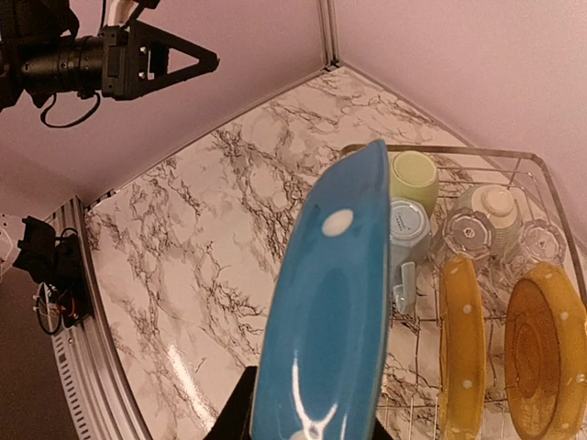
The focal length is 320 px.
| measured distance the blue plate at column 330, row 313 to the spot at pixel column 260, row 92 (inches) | 30 |
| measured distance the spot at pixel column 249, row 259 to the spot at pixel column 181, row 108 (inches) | 16 |
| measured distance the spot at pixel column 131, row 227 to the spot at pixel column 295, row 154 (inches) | 13 |
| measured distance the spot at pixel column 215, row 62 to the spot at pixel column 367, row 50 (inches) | 21 |
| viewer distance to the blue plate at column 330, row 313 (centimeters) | 6 |
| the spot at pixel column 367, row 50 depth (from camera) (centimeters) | 64 |
